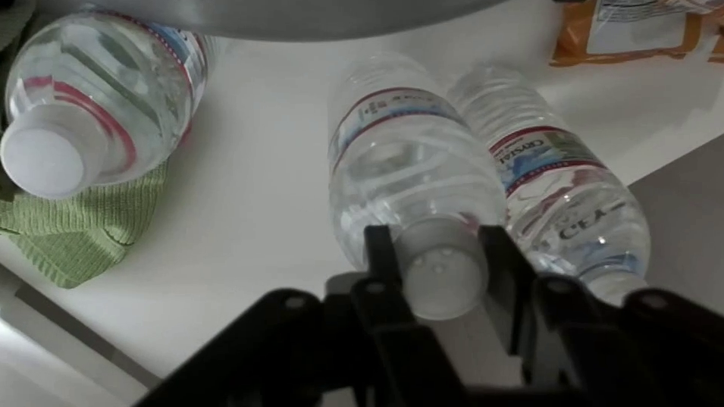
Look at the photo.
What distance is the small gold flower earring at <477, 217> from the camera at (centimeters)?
no small gold flower earring visible

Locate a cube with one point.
no cube in view

From where this photo was taken, how far away is the spot at pixel <400, 209> (centimeters)?
17.7 cm

green cloth visible? Answer yes or no.
yes

Can you tell how far the spot at pixel <560, 78> is from the camera (centimeters)?
35.6 cm

